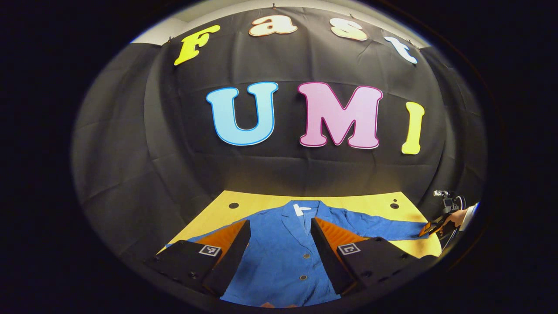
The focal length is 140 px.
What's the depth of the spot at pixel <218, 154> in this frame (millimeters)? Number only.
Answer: 682
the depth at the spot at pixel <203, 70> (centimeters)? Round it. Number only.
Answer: 47
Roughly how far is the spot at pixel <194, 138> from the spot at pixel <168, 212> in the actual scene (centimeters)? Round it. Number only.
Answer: 57
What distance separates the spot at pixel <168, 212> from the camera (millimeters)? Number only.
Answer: 613
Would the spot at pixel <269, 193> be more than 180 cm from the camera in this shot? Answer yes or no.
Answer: no
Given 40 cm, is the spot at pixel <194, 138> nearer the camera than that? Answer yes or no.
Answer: no
